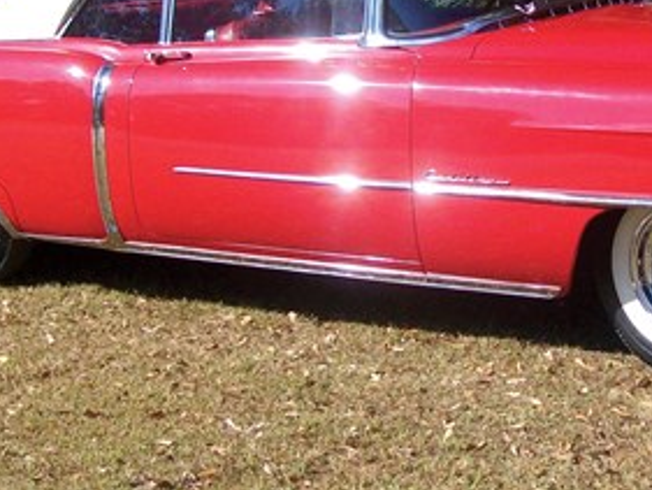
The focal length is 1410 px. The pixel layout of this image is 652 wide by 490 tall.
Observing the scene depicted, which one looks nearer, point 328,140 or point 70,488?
point 70,488

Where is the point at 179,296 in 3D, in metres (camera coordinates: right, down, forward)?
(-0.63, 0.22, 6.24)

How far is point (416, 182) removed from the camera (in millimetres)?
4994

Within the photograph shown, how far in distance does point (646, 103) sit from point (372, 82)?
106cm

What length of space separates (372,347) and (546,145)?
114 centimetres

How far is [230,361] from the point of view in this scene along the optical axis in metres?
5.34

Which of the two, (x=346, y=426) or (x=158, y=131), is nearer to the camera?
(x=346, y=426)

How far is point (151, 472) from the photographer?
4.42 meters

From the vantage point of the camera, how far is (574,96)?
464cm

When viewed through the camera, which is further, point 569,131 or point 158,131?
point 158,131

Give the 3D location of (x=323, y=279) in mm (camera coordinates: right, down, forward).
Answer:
(-8, 154, 6323)

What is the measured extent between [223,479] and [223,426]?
1.36ft

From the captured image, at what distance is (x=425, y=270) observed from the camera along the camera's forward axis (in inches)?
201

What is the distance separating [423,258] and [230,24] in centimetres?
132

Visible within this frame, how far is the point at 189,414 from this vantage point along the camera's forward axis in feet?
15.9

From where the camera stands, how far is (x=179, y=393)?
16.6ft

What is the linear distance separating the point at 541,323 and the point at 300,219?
1031 mm

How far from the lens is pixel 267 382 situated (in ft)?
16.7

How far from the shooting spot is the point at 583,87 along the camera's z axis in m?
4.65

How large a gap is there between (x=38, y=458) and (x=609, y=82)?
7.25ft

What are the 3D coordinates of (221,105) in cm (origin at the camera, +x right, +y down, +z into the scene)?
(-40, -53, 543)
